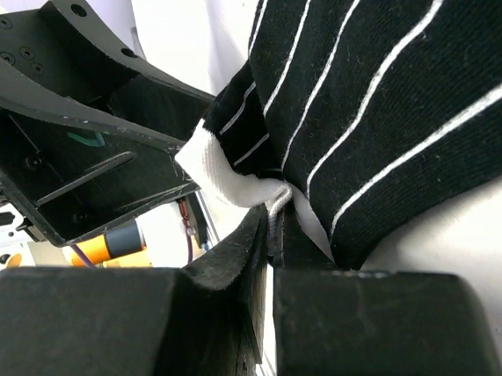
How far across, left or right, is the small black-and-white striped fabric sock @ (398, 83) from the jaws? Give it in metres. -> Looks like 0.029 metres to the right.
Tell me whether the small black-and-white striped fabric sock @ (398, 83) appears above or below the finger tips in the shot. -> The small black-and-white striped fabric sock @ (398, 83) appears above the finger tips in the shot.
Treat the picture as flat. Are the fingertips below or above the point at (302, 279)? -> In the picture, the fingertips are above the point at (302, 279).
